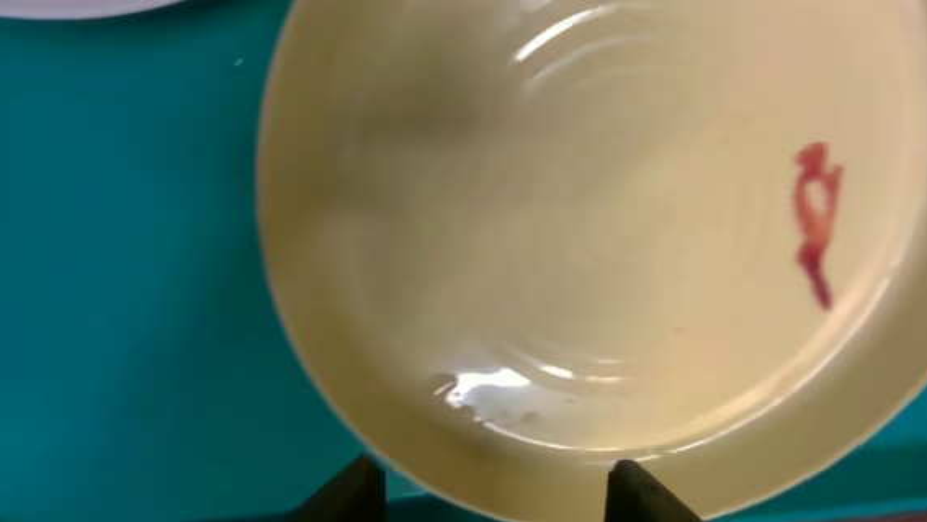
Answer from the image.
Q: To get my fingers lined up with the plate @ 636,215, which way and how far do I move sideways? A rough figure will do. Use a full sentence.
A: The arm's lateral step to align the jaws with the plate @ 636,215 is 4 centimeters to the right.
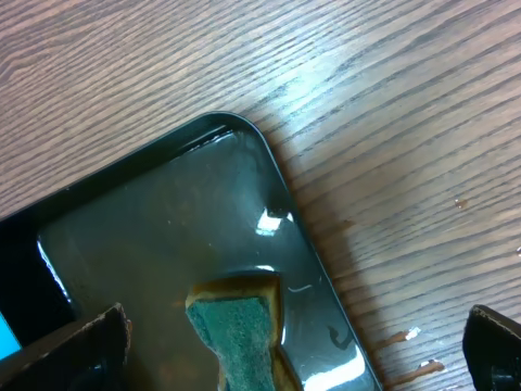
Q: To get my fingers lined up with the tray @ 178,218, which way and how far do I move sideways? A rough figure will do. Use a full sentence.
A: The arm's lateral step to align the jaws with the tray @ 178,218 is 7 centimeters to the left.
